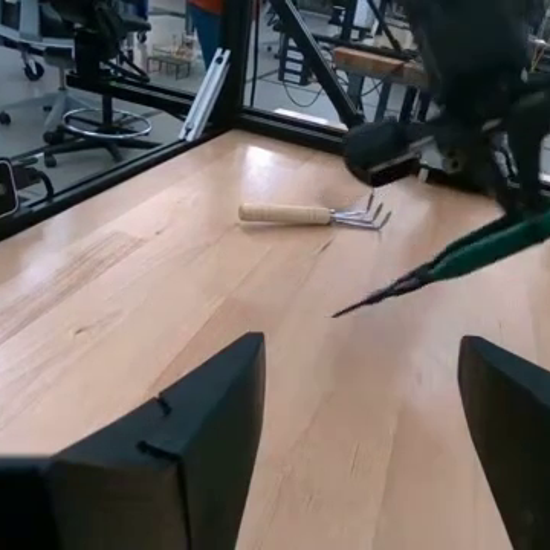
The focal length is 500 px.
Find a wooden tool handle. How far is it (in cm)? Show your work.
Location: (254, 213)
Opposite edges: (238, 212), (330, 216)
Size in pixels = sqrt((330 - 238)^2 + (216 - 212)^2) = 92 px
Physical size: about 9.4 cm
Depth = focal length * physical size / size in pixels = 500 * 9.4 / 92 = 51.1 cm
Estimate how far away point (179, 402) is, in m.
0.073
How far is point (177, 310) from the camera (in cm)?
34.9
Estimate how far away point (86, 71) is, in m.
0.783
